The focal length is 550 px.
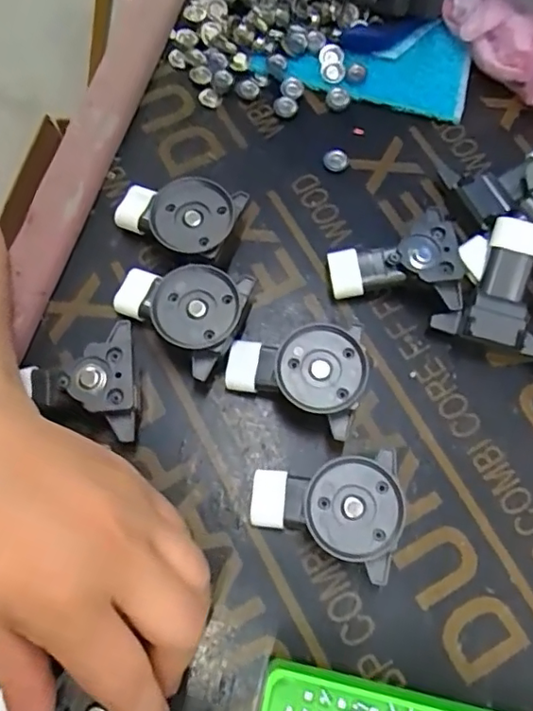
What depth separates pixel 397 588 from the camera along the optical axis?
0.254 metres

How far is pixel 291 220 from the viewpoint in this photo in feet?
1.022

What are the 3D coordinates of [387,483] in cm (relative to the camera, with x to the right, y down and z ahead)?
(5.3, 5.6, 24.2)

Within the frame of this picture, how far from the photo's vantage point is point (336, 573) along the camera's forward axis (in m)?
0.255

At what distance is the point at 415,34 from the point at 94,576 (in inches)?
13.88

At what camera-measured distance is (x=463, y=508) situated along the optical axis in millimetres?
267

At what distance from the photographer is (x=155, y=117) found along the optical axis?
33.0cm

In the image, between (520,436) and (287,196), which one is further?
(287,196)

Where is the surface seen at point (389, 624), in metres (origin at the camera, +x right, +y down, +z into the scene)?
(0.056, 0.122, 0.250)

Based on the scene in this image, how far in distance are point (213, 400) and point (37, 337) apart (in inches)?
3.86

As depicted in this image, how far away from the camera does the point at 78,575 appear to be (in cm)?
17.2

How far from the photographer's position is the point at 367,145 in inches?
13.12

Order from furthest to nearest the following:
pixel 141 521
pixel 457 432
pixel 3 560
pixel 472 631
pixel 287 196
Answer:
pixel 287 196, pixel 457 432, pixel 472 631, pixel 141 521, pixel 3 560

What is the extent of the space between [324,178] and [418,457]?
0.546 feet

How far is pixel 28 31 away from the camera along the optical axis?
1.528 m

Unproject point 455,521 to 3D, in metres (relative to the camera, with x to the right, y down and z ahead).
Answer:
(0.091, 0.080, 0.264)

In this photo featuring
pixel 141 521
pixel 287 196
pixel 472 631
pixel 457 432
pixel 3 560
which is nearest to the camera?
pixel 3 560

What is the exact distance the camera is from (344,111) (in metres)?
0.334

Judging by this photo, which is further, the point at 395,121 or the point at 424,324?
the point at 395,121

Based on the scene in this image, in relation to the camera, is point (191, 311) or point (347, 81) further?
point (347, 81)

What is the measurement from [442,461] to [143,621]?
0.160m

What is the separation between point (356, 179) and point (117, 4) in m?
0.880

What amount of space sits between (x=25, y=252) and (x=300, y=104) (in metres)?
0.183
